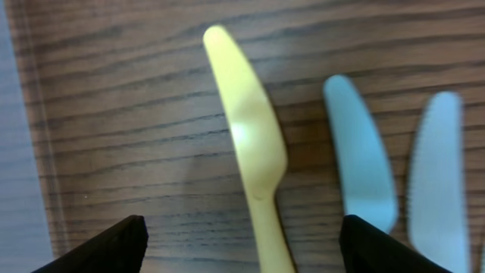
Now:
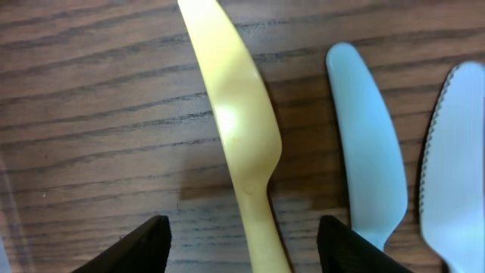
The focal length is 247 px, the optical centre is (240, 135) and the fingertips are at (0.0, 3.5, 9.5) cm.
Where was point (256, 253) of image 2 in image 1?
[264, 254]
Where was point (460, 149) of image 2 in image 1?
[441, 165]
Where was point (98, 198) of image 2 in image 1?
[130, 200]
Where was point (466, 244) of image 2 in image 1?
[445, 243]
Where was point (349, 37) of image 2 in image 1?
[343, 70]
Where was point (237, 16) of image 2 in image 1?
[251, 53]
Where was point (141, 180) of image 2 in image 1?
[167, 186]
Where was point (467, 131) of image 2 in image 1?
[446, 150]
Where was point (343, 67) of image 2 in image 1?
[337, 94]
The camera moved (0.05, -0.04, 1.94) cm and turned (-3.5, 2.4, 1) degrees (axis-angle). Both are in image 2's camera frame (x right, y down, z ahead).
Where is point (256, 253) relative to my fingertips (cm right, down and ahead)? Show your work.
Match in image 1: (264, 254)
Lens distortion: small
With the camera's turn undone = (264, 254) rotated by (3.5, -2.4, -1) degrees = (255, 235)
Shift in y = 235 - 253 = -18 px
Pixels from centre = 235 - 135 = 100 px
Depth = (focal length × move down - pixels from centre × move ahead) / shift = (247 × (-0.04) - 100 × 1.94) / (-18) = (-9.88 - 194) / (-18) = -203.88 / (-18) = 11.3 cm
Right of the camera = (x - centre x) × depth / focal length = (256 - 240) × 11.3 / 247 = 0.7 cm
Down from the camera = (y - centre y) × depth / focal length = (253 - 135) × 11.3 / 247 = 5.4 cm
Offset = (right, down, depth) - fingertips = (0.7, 5.4, 11.3) - (0.0, 3.5, 9.5) = (0.7, 1.9, 1.8) cm
Is that point where the fingertips would close? no
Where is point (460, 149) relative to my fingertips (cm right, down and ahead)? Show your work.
Match in image 1: (441, 165)
Lens distortion: small
With the camera's turn undone = (441, 165) rotated by (3.5, -2.4, -1) degrees = (424, 146)
Shift in x = 424 - 460 = -36 px
Pixels from centre = 424 - 240 = 184 px
Depth = (focal length × move right - pixels from centre × move ahead) / shift = (247 × 0.05 - 184 × 1.94) / (-36) = (12.35 - 356.96) / (-36) = -344.61 / (-36) = 9.6 cm
Right of the camera ≈ 8.7 cm
Down from the camera ≈ 0.6 cm
Offset = (right, down, depth) - fingertips = (8.7, 0.6, 9.6) - (0.0, 3.5, 9.5) = (8.7, -2.9, 0.1) cm
Is that point where the fingertips would close? no
